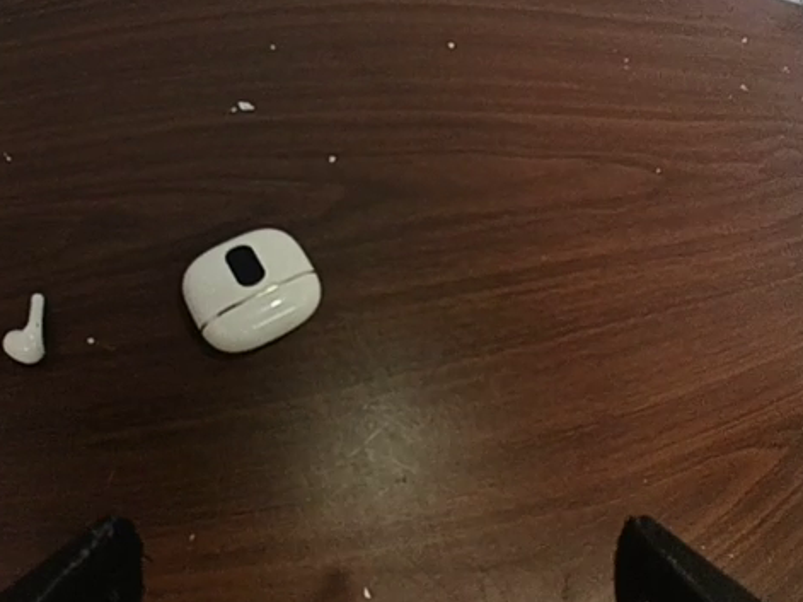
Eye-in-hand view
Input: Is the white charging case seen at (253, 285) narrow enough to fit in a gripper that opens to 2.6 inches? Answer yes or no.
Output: yes
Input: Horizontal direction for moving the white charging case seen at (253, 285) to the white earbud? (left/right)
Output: left
